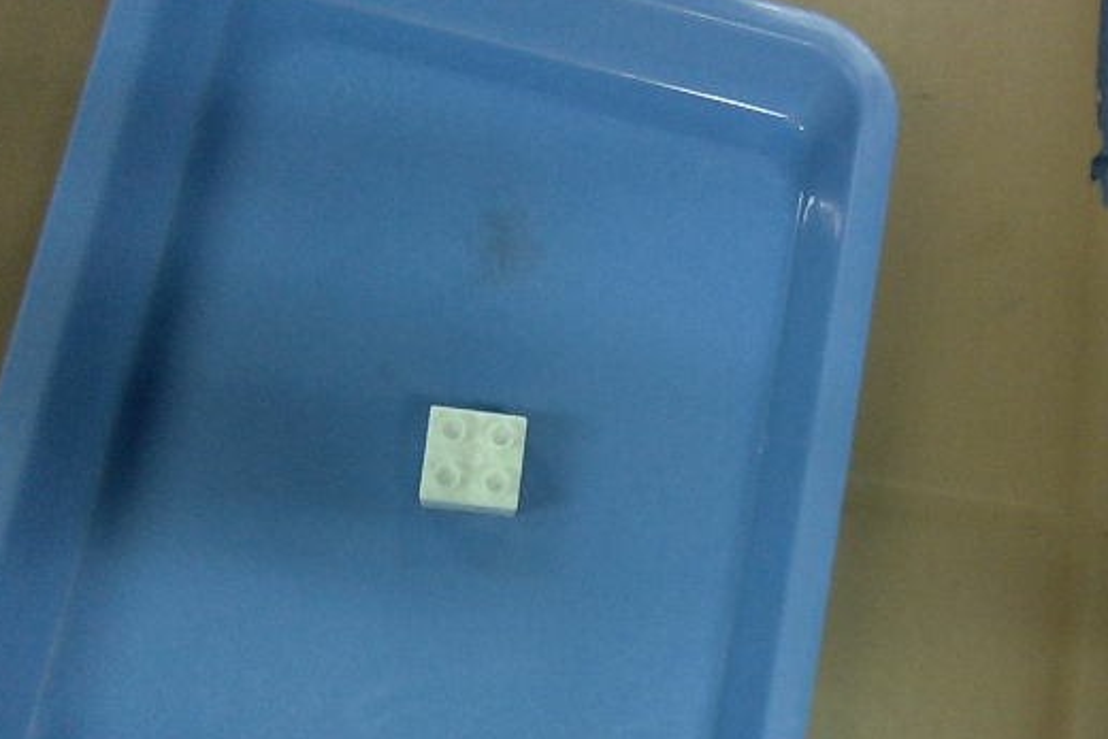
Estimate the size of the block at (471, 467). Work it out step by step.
Physical size: about 3.4 cm
Edge pixels: (467, 510), (478, 412)
Apparent size = sqrt((478 - 467)^2 + (510 - 412)^2) = 99 px
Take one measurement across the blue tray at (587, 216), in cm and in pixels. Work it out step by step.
Physical size: about 27.3 cm
Edge pixels: (0, 385), (837, 505)
Apparent size = sqrt((837 - 0)^2 + (505 - 385)^2) = 846 px
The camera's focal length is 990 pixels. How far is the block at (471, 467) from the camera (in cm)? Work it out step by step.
Distance = focal length * physical size / apparent size = 990 * 3.4 / 99 = 34.0 cm
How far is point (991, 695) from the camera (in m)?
0.382
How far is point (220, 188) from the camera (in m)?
0.353
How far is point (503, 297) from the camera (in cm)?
36.6
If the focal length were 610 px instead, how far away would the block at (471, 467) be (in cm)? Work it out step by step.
Distance = focal length * physical size / apparent size = 610 * 3.4 / 99 = 20.9 cm
